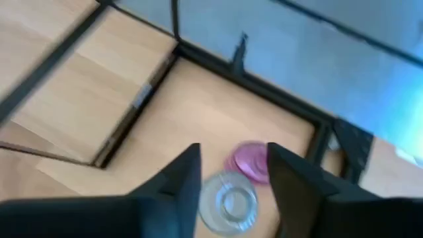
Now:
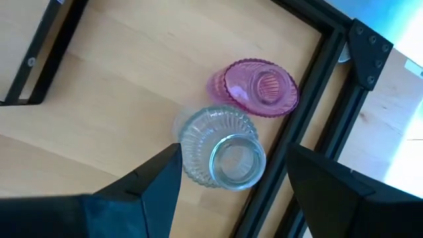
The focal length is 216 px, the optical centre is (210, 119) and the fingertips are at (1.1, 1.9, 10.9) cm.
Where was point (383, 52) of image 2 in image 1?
[366, 141]
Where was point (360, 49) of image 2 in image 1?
[346, 138]
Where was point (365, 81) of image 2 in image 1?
[356, 163]
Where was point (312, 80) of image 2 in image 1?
[309, 161]
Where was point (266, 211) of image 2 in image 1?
out of view
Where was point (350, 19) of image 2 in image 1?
[333, 117]
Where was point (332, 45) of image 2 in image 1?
[322, 135]
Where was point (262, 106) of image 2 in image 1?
[261, 175]
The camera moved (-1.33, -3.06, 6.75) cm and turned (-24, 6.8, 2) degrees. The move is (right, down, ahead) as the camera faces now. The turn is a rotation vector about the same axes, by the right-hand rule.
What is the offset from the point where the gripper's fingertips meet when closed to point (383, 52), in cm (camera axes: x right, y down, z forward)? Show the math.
Match in image 1: (366, 141)
Lens distortion: small
With the camera's turn undone = (366, 141) rotated by (24, -6.8, -2) degrees = (335, 45)
Shift in x = 335 - 383 = -48 px
Pixels from centre = 335 - 210 = 125 px
Depth = (focal length * move right - pixels from centre * move ahead) / shift = (216 * (-1.33) - 125 * 6.75) / (-48) = (-287.28 - 843.75) / (-48) = -1131.03 / (-48) = 23.6 cm
Right of the camera ≈ 19.2 cm
Down from the camera ≈ -7.4 cm
Offset = (right, down, depth) - fingertips = (19.2, -7.4, 23.6) - (1.1, 1.9, 10.9) = (18.1, -9.3, 12.7) cm
Between the fingers? no
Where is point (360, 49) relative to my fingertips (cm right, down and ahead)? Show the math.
Match in image 1: (346, 138)
Lens distortion: small
With the camera's turn undone = (346, 138) rotated by (24, -6.8, -2) degrees = (318, 42)
Shift in x = 318 - 360 = -42 px
Pixels from centre = 318 - 210 = 108 px
Depth = (focal length * move right - pixels from centre * move ahead) / shift = (216 * (-1.33) - 108 * 6.75) / (-42) = (-287.28 - 729) / (-42) = -1016.28 / (-42) = 24.2 cm
Right of the camera ≈ 17.0 cm
Down from the camera ≈ -7.9 cm
Offset = (right, down, depth) - fingertips = (17.0, -7.9, 24.2) - (1.1, 1.9, 10.9) = (15.9, -9.8, 13.3) cm
Between the fingers? no
